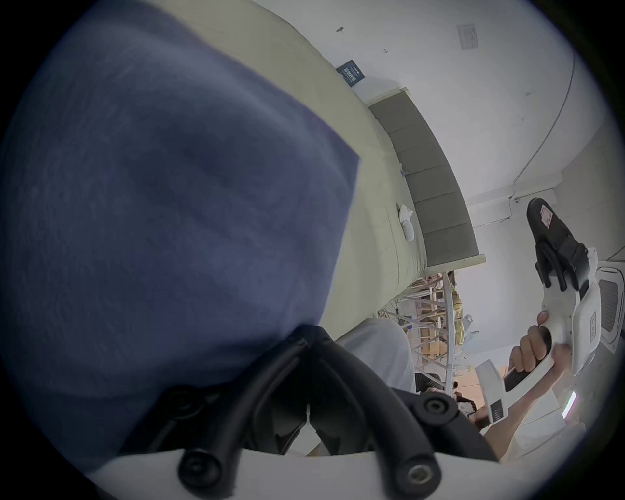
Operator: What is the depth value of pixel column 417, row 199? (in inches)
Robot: 32.0 inches
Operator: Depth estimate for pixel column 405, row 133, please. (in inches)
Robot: 33.0 inches
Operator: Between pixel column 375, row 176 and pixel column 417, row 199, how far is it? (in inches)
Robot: 21.0 inches
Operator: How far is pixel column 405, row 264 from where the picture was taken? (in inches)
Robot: 19.3 inches
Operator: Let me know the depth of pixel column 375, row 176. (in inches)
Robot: 16.9 inches
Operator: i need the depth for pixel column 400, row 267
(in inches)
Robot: 17.0 inches
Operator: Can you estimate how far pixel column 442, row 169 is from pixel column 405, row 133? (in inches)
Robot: 12.0 inches
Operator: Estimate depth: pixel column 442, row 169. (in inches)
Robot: 28.9 inches
